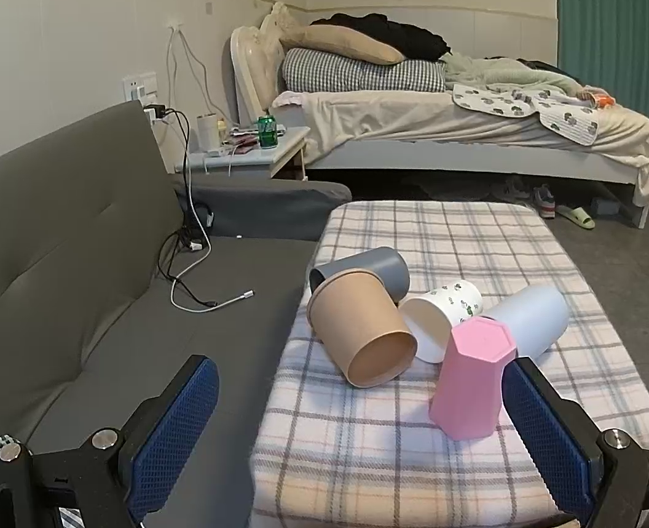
The white patterned cup — depth? Reply in plain English.
Around 34.5 centimetres.
is the pink cup closer than 12 centimetres to the camera
no
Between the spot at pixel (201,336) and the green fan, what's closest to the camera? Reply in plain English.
I can't see the green fan here.
Where in the image do you see the dark grey cup, and how far from the camera (in centimeters)?
(388,269), 42.6 centimetres
